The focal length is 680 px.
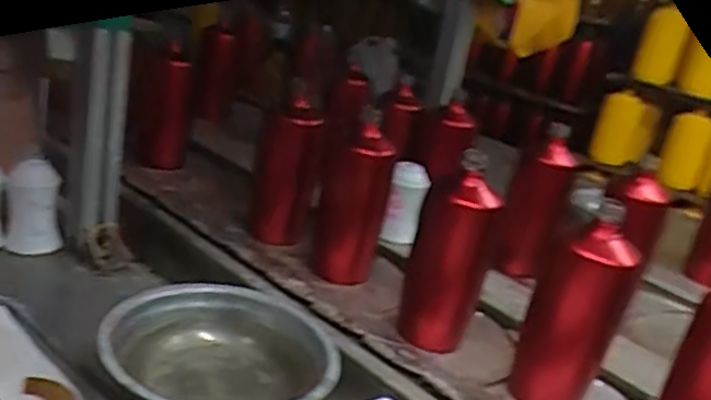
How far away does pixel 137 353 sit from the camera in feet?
2.057

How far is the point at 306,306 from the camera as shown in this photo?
2.547 feet

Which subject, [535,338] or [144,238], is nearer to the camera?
[535,338]

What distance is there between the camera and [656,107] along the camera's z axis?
1.559 m

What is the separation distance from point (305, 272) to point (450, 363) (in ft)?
0.805

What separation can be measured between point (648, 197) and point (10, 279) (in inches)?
30.44

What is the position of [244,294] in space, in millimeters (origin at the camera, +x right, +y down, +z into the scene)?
(-117, 100, 715)

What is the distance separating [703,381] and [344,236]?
1.376 feet

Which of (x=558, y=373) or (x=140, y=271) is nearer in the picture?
(x=558, y=373)

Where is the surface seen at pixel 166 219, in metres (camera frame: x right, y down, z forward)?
(-0.245, 0.025, 0.884)

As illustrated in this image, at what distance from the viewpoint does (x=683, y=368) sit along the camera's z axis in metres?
0.570

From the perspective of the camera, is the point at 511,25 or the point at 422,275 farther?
the point at 511,25

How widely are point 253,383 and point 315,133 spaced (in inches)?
14.02

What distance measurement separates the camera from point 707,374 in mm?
559

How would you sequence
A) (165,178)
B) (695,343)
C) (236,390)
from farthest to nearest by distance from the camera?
1. (165,178)
2. (236,390)
3. (695,343)

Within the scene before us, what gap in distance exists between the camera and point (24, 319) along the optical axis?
0.665 metres

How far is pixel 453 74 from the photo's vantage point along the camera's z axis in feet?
4.109

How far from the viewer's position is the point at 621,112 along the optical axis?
159.5 cm

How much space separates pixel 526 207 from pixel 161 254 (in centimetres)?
48.9

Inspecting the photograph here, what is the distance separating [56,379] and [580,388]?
1.580 ft

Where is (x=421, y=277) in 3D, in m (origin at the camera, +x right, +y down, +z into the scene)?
(0.068, 0.079, 0.701)

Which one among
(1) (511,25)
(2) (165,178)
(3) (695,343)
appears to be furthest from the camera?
(1) (511,25)

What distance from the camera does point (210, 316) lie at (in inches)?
27.46
